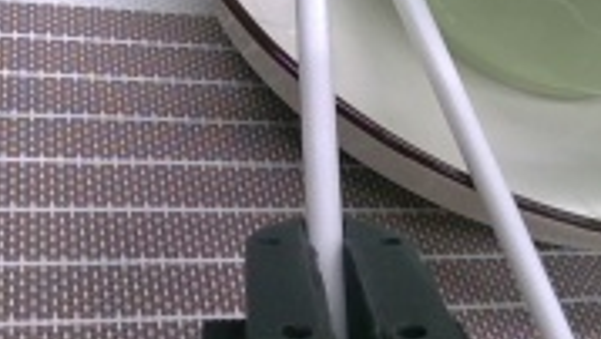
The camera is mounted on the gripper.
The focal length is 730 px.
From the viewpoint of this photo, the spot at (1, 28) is 172 millimeters away.
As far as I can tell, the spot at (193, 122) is 169 millimeters from the camera.
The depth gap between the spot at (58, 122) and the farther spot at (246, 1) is 24 millimeters.
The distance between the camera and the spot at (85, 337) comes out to 128 millimeters.
